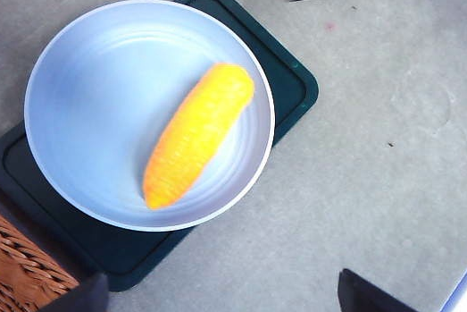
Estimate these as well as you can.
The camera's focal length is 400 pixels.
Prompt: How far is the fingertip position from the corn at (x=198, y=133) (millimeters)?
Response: 206 millimeters

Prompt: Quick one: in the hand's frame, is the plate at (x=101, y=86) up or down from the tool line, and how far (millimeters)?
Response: 27 millimeters up

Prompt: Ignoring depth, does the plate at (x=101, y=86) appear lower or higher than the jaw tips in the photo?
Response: higher

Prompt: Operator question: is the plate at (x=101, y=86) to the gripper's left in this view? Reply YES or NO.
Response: YES

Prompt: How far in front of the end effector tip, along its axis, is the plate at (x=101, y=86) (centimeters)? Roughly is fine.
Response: 26 centimeters

